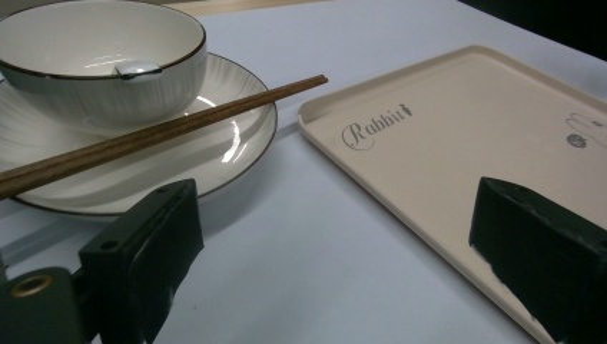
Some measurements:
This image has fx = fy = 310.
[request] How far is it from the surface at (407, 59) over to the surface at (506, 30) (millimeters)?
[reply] Approx. 306 millimeters
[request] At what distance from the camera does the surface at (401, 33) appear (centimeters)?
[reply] Approx. 47.2 centimeters
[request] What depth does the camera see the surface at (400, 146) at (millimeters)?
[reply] Approx. 274 millimeters
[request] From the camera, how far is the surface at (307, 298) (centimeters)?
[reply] Approx. 17.0 centimeters
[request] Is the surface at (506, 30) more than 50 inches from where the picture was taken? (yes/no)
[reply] No
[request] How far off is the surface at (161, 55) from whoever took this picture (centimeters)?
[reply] Approx. 23.3 centimeters
